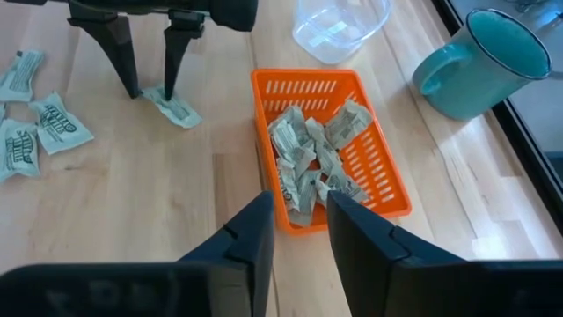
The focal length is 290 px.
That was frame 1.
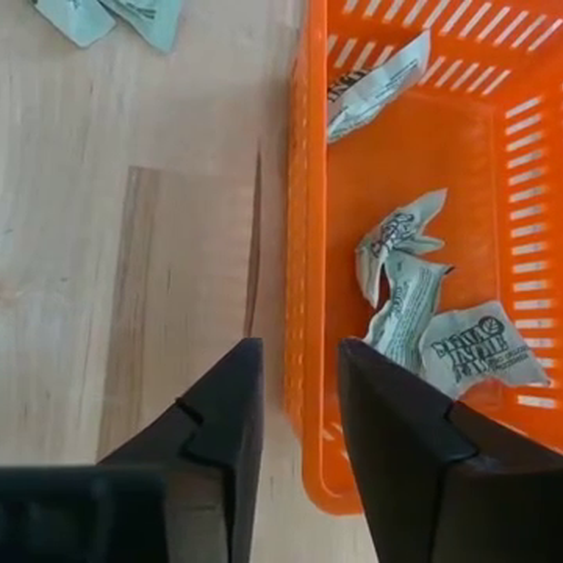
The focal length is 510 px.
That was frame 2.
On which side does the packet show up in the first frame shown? left
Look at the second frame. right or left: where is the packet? right
